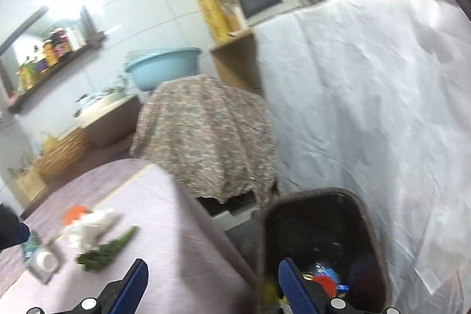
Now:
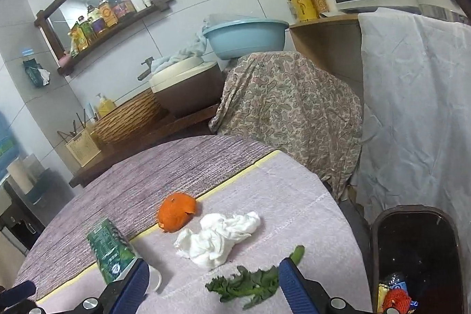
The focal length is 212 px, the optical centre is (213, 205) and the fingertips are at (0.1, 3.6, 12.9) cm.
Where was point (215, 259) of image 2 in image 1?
[83, 243]
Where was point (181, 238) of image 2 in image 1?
[64, 230]
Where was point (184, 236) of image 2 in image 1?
[66, 229]
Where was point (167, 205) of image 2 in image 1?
[67, 214]
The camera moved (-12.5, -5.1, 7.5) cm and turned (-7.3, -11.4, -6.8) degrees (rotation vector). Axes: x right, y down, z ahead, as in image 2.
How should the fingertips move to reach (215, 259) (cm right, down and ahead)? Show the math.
Same point in image 1: (83, 243)
Lens distortion: too large to triangulate
Depth ≈ 19.4 cm
Right of the camera ≈ 0.2 cm
Down from the camera ≈ 5.1 cm
Offset = (right, down, depth) − fingertips = (0.2, 5.1, 19.4) − (0.1, 3.6, 12.9) = (0.1, 1.5, 6.5) cm
Is that point where the fingertips would close? no
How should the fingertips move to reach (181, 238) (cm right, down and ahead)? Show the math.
Same point in image 1: (64, 230)
Lens distortion: too large to triangulate
Depth ≈ 20.4 cm
Right of the camera = (x − centre x) × depth / focal length = (181 − 213) × 20.4 / 212 = -3.1 cm
Down from the camera = (y − centre y) × depth / focal length = (238 − 205) × 20.4 / 212 = 3.2 cm
Offset = (right, down, depth) − fingertips = (-3.1, 3.2, 20.4) − (0.1, 3.6, 12.9) = (-3.2, -0.4, 7.5) cm
Is that point where the fingertips would close? no
